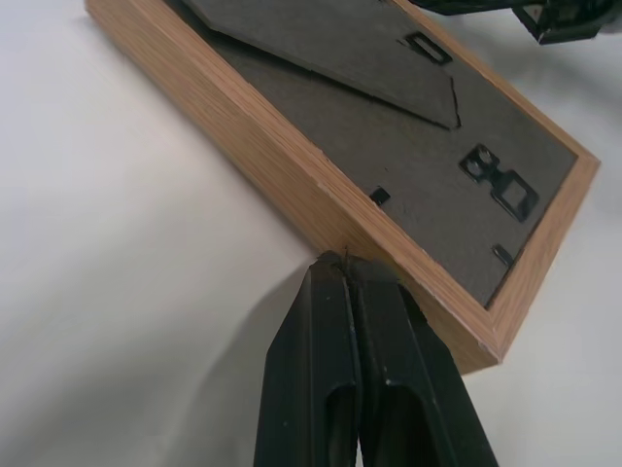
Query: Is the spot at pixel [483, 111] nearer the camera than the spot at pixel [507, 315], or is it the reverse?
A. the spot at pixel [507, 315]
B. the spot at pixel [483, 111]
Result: A. the spot at pixel [507, 315]
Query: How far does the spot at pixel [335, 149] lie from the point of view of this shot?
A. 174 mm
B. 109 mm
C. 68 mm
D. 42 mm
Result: B. 109 mm
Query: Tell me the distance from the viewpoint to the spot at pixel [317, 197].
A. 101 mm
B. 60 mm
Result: A. 101 mm
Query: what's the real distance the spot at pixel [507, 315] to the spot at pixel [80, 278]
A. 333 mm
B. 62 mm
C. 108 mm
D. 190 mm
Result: C. 108 mm
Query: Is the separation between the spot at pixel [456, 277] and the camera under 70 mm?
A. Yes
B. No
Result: B. No
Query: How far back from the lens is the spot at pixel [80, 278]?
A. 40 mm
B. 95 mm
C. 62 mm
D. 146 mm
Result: B. 95 mm
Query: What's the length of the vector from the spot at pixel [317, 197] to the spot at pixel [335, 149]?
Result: 17 mm
